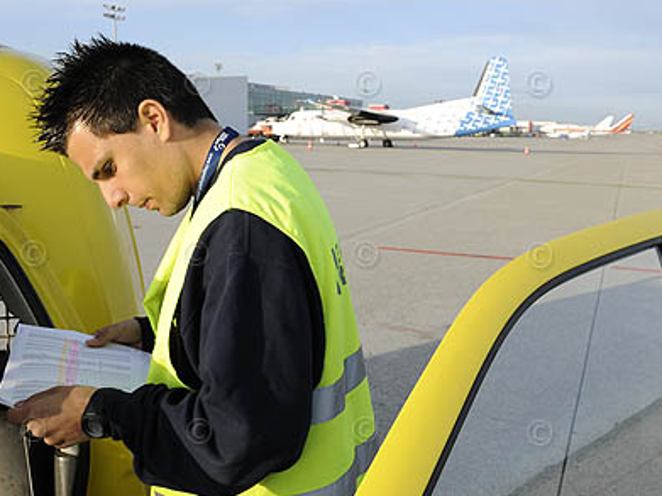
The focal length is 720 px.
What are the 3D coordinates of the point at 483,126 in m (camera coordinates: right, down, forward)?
(8.53, -6.81, 40.27)

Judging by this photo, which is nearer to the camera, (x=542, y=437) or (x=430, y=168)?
(x=542, y=437)

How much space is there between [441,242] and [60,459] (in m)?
8.11

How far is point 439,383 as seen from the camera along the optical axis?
1.06 meters

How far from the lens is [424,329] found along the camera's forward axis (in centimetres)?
569

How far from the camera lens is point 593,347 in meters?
2.06

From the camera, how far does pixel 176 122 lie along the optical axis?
1482mm

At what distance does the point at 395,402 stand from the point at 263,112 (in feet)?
214

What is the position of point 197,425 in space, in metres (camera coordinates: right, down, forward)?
(-0.22, 0.30, 1.22)

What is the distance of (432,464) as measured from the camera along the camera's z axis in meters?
1.02

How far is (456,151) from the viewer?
3982 cm

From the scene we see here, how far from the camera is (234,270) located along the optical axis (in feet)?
3.87

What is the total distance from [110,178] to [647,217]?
3.90 feet

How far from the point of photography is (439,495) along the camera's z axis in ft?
3.71

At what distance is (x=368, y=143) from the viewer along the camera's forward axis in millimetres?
42064

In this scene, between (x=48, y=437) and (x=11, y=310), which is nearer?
(x=48, y=437)

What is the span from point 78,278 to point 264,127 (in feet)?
130

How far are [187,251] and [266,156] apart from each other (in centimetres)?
23

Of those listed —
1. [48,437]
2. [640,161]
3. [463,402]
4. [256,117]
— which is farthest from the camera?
[256,117]

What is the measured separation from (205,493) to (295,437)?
203 mm

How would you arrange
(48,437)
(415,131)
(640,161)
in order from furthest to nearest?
1. (415,131)
2. (640,161)
3. (48,437)

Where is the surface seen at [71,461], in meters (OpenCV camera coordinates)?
(-0.68, 0.56, 1.90)

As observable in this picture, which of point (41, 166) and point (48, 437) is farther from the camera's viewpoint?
point (41, 166)
